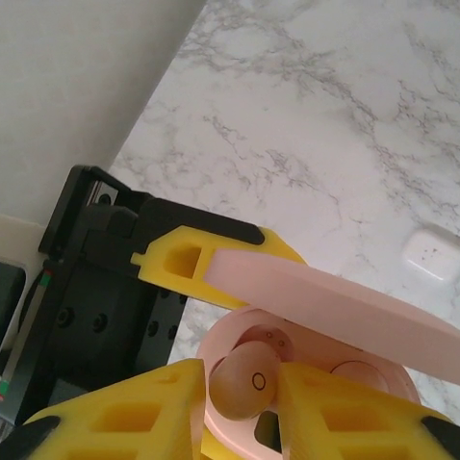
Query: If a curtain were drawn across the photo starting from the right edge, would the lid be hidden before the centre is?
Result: Yes.
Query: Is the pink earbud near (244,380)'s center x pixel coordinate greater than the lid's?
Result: No.
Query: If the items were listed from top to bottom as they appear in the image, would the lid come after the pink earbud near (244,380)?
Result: No.
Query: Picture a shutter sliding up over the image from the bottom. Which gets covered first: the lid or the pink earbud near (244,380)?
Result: The pink earbud.
